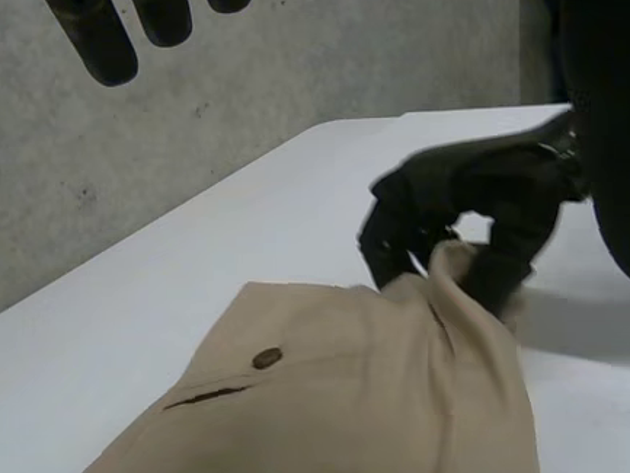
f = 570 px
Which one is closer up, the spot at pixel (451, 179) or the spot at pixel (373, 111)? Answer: spot at pixel (451, 179)
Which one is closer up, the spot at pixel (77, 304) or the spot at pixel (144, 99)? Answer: spot at pixel (77, 304)
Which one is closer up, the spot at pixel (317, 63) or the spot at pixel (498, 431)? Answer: spot at pixel (498, 431)
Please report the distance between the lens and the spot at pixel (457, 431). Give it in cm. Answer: 26.0
